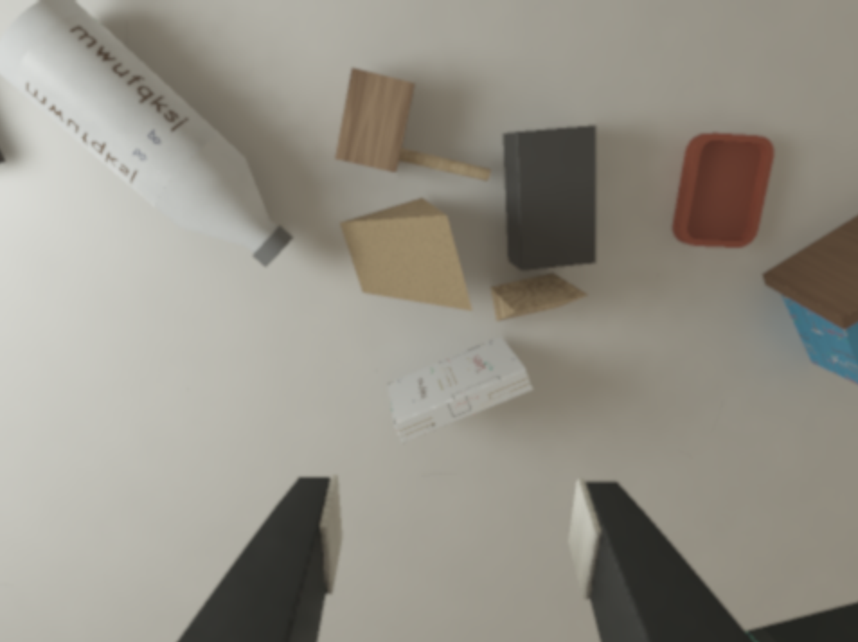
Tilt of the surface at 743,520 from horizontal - 0°
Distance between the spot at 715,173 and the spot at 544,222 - 0.16 m
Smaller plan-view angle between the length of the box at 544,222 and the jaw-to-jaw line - 85°
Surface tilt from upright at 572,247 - 90°
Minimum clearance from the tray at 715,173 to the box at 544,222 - 0.08 m
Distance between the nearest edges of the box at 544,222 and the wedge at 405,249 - 0.05 m
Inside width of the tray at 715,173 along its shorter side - 0.05 m
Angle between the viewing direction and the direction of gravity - 17°
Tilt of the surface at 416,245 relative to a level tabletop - 63°
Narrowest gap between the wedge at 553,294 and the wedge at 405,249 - 0.04 m
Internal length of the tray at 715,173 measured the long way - 0.08 m
